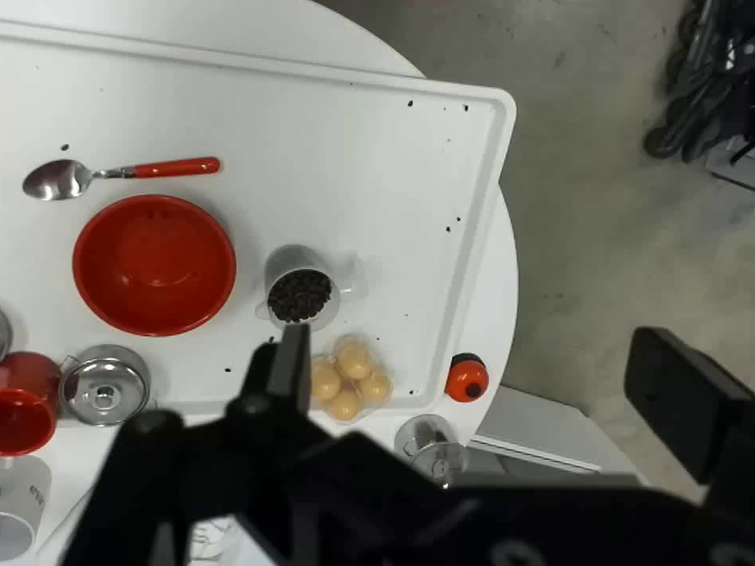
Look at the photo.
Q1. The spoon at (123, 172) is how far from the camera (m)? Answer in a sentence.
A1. The spoon at (123, 172) lies at roughly 0.61 meters from the camera.

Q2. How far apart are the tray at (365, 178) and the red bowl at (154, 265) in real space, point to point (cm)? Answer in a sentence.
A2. The distance of the tray at (365, 178) from the red bowl at (154, 265) is about 26 centimeters.

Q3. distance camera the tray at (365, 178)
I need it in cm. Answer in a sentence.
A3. The tray at (365, 178) appears at a camera distance of 68 centimeters.

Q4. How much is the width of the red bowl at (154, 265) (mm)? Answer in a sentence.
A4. The estimated width of the red bowl at (154, 265) is 165 millimeters.

